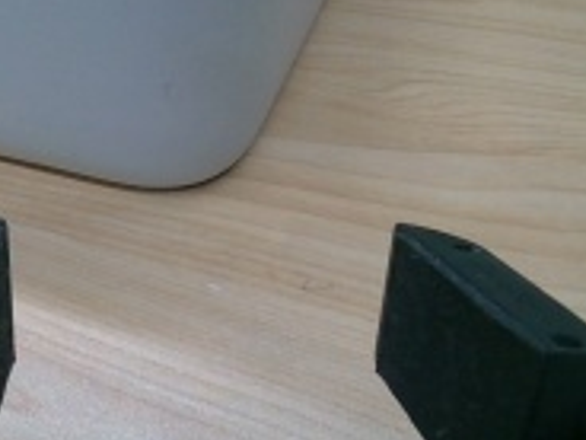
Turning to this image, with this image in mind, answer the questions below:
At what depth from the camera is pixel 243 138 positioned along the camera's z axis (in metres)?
0.196

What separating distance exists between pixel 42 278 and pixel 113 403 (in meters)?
0.041

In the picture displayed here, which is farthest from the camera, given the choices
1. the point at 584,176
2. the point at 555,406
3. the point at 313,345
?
the point at 584,176

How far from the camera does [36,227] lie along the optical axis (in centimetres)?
17.8

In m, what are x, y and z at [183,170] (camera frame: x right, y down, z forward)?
(-0.030, -0.013, 0.186)

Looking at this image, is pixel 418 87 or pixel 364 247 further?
pixel 418 87

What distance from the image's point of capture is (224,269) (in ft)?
0.573

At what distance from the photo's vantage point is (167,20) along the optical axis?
0.504 ft

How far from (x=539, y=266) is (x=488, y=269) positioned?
10.4cm

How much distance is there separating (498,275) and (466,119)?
0.501 feet

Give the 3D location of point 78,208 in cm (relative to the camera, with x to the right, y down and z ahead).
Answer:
(-5.9, -0.3, 18.5)

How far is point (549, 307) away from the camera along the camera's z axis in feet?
0.272

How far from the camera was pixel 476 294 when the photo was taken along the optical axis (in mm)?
85

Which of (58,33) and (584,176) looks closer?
(58,33)

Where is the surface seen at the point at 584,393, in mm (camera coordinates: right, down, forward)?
(28, 17, 75)

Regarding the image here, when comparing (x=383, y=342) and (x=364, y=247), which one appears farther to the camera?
(x=364, y=247)

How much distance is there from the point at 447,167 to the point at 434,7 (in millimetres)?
102

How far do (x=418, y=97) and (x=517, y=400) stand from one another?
176mm

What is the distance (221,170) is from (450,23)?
0.130 metres

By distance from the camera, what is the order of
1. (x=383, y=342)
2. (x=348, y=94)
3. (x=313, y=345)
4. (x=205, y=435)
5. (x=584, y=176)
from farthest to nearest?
(x=348, y=94), (x=584, y=176), (x=313, y=345), (x=205, y=435), (x=383, y=342)

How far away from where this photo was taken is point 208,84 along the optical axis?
169 millimetres

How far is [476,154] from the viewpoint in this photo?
0.221 m

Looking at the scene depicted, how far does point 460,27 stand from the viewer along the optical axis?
280 mm
